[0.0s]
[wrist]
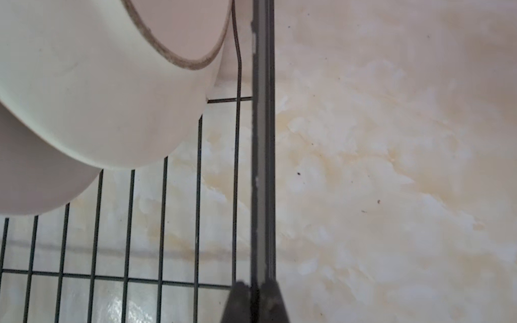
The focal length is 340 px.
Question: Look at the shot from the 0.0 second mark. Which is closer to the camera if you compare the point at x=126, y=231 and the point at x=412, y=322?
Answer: point at x=412, y=322

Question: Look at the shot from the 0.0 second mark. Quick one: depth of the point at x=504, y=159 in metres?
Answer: 0.224

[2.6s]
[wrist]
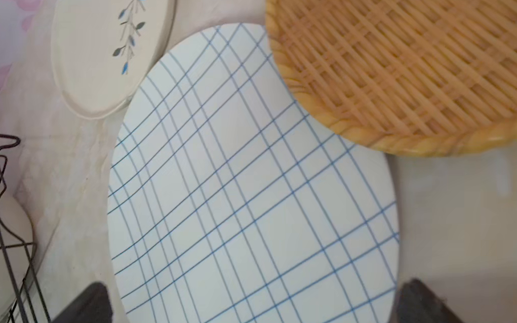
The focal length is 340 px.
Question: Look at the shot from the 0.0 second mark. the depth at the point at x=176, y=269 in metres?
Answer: 0.264

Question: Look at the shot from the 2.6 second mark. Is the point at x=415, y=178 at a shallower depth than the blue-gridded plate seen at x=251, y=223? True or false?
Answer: True.

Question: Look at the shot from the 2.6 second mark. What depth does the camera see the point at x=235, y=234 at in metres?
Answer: 0.249

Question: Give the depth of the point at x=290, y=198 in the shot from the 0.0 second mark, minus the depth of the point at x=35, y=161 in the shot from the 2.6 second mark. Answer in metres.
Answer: -0.188

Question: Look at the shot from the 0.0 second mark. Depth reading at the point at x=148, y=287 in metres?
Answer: 0.267

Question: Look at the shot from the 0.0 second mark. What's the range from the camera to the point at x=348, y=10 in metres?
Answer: 0.243

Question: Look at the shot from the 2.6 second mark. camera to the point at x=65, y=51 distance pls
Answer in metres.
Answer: 0.385

